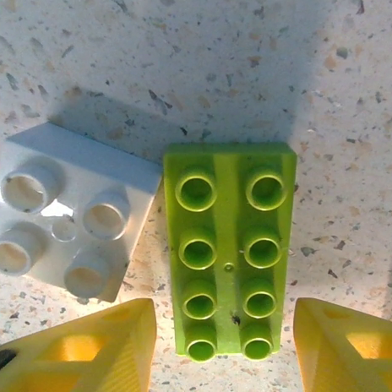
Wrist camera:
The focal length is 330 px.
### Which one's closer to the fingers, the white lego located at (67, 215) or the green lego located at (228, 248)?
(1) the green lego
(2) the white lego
(1) the green lego

